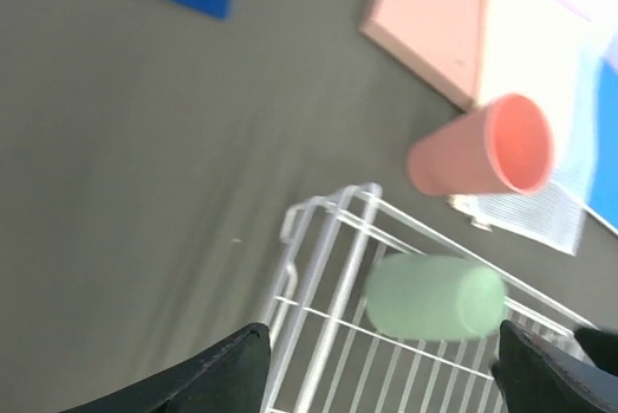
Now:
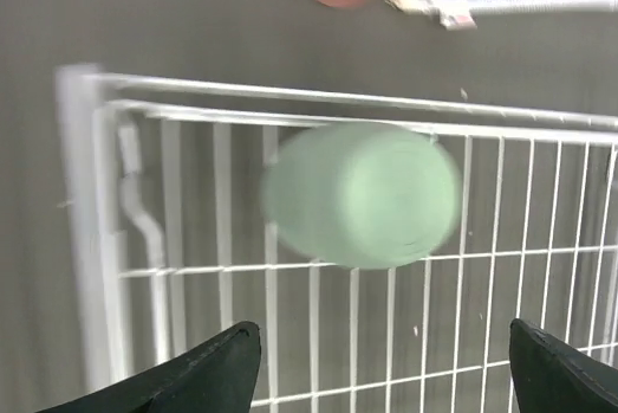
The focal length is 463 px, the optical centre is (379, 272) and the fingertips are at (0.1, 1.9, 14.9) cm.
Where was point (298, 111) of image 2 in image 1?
[403, 239]
